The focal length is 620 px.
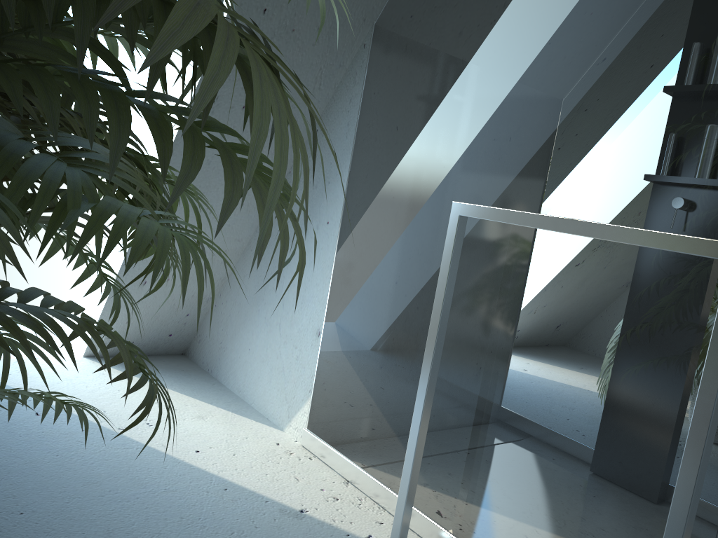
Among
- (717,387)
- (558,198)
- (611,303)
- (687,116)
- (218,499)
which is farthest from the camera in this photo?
(218,499)

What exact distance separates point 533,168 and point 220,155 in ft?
3.72

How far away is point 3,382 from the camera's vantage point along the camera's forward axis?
1.04 meters

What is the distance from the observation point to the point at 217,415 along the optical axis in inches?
86.0

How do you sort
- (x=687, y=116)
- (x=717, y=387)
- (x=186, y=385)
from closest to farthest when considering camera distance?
(x=717, y=387) → (x=687, y=116) → (x=186, y=385)

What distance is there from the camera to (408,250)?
1.72 m

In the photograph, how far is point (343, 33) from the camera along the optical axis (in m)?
1.89

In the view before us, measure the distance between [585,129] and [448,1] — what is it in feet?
1.94

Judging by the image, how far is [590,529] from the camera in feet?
4.09

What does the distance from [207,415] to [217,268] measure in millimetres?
596

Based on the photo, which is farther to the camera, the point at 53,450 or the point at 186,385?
the point at 186,385

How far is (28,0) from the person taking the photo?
0.39 metres

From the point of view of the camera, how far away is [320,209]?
6.77 ft

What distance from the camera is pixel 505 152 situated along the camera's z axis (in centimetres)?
147

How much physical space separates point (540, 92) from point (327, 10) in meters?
0.73

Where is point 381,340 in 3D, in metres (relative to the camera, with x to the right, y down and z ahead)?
(0.07, 0.21, 1.78)

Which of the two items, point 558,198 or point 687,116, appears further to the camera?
point 558,198

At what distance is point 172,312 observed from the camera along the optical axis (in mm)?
2580

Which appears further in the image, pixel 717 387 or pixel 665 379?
pixel 665 379

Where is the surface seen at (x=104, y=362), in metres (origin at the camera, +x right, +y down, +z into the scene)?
(-1.04, 0.38, 2.54)

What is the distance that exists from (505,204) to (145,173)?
0.94m

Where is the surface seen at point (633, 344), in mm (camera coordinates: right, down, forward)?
(531, 146, 1202)

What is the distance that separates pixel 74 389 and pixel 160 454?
0.59 m
